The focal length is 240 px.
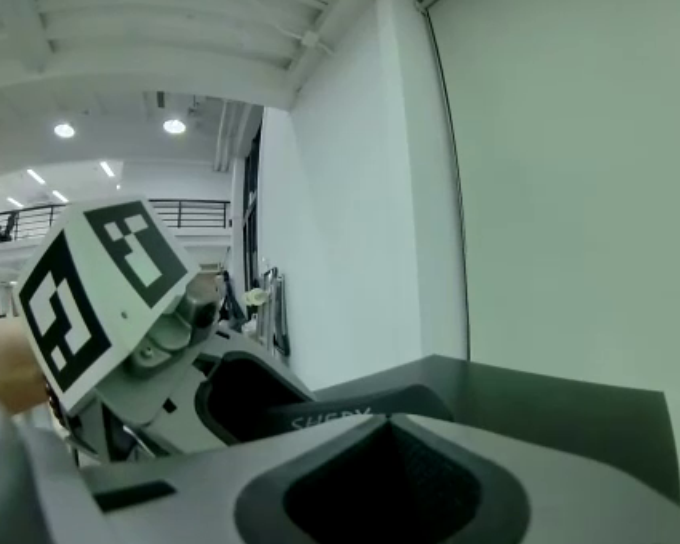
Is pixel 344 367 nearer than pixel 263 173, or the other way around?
pixel 344 367

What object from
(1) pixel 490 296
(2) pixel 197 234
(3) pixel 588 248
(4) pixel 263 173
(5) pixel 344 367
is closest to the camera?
(3) pixel 588 248

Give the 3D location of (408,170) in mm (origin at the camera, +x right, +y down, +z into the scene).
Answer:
(202, -315, 697)

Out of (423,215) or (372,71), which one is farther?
(372,71)

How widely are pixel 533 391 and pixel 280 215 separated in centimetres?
201.7

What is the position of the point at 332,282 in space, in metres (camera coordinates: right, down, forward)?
(-0.041, 0.051, 1.212)

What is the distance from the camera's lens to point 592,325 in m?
0.400

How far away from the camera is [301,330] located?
1620 mm

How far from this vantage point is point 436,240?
2.367ft

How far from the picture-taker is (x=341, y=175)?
1114 millimetres

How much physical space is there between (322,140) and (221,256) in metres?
7.317

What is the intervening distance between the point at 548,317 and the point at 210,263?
8.479m

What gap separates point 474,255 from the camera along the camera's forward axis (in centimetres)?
73.4

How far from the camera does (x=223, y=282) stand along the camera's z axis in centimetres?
566.3

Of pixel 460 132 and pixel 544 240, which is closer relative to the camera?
pixel 544 240

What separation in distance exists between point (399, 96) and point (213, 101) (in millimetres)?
6092

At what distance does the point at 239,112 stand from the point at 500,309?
609.7 cm

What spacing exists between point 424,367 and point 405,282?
1.201 ft

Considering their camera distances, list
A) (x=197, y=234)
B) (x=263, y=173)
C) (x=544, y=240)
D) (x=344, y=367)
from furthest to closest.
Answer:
(x=197, y=234), (x=263, y=173), (x=344, y=367), (x=544, y=240)

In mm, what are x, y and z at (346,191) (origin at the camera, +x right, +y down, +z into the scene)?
(24, -366, 1080)

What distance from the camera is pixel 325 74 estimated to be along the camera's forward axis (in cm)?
131.1

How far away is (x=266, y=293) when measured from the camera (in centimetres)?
185.0

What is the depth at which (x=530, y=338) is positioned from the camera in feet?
1.817
